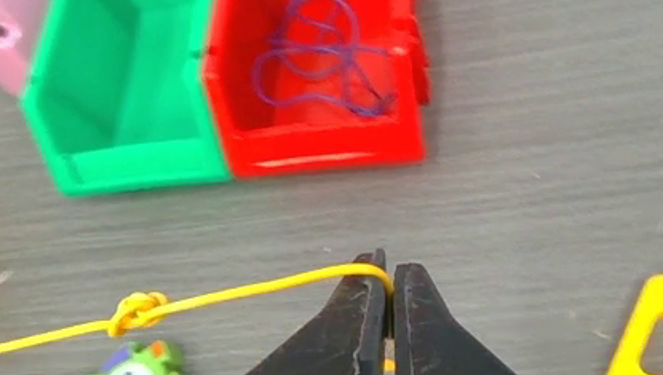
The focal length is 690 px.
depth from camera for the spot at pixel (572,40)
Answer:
428 mm
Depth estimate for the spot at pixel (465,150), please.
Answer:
419 mm
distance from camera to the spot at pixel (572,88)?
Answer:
414 mm
